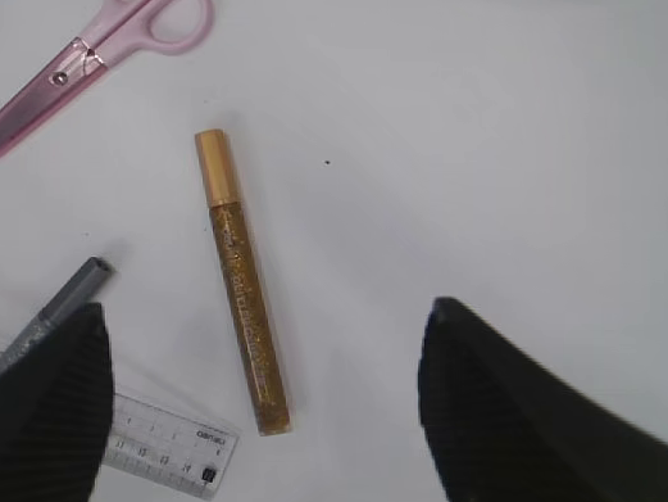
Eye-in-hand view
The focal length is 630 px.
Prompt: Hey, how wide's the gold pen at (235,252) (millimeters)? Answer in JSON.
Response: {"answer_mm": 13}

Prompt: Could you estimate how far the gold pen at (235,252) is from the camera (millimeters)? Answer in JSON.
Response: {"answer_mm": 260}

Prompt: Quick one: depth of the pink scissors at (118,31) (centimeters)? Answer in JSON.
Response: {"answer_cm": 27.3}

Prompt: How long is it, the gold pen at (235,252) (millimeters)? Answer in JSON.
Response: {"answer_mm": 128}

